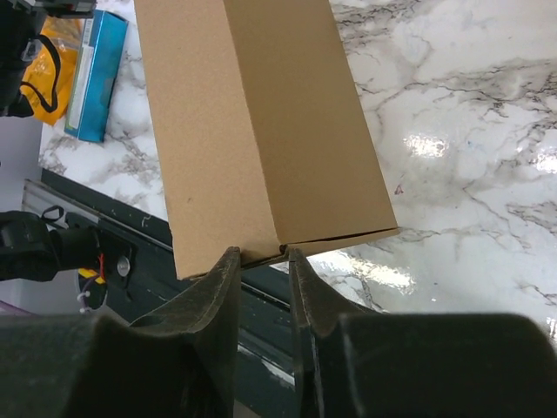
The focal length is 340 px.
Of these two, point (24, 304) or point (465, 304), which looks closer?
point (465, 304)

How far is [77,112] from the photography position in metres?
0.51

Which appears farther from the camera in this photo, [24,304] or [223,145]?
[24,304]

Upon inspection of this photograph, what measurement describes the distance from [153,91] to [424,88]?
0.707 feet

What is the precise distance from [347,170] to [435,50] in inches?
5.49

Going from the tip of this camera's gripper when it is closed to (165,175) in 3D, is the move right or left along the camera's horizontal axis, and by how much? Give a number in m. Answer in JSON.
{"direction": "left", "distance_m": 0.053}

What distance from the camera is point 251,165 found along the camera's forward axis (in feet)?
0.51

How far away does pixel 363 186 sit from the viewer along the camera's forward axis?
0.817 feet

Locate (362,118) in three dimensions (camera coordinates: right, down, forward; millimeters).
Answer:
(72, -81, 302)

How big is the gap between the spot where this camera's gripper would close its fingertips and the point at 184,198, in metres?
0.05

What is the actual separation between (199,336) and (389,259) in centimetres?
26.1

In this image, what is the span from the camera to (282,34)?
216mm

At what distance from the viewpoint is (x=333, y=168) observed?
0.701 ft

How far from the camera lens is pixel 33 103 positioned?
548 mm

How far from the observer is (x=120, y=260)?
503mm

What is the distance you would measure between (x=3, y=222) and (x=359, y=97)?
451 mm

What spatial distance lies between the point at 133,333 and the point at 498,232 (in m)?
0.28

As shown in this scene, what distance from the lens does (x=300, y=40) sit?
23.7cm

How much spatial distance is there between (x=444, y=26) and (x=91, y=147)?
531 millimetres

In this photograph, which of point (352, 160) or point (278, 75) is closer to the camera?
point (278, 75)

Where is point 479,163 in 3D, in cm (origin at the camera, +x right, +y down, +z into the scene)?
(15.2, -3.7, 26.0)

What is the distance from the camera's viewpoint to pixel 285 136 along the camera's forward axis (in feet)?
0.58

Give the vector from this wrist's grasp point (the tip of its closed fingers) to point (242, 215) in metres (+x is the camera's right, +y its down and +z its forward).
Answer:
(-0.011, -0.018, 0.003)

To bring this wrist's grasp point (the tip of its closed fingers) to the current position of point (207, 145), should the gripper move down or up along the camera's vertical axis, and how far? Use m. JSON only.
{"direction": "up", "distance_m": 0.051}

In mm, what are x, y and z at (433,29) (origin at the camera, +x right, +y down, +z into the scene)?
(126, -149, 278)

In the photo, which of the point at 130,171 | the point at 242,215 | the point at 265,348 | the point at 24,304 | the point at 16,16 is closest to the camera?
the point at 242,215

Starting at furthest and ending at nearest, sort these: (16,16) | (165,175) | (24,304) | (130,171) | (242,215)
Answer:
(24,304) > (130,171) > (16,16) > (165,175) > (242,215)
